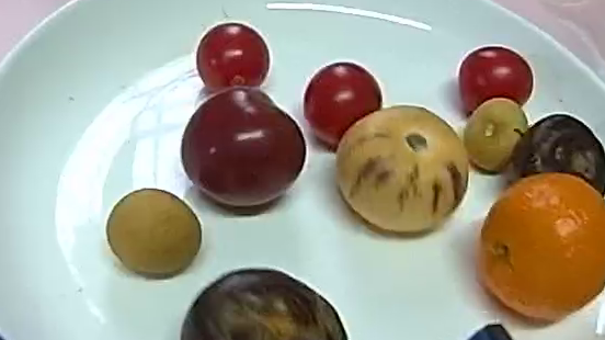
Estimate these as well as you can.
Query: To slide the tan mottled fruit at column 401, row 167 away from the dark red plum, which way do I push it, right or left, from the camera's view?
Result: right
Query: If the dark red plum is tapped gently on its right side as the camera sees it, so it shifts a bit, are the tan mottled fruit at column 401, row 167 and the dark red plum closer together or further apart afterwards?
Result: further apart
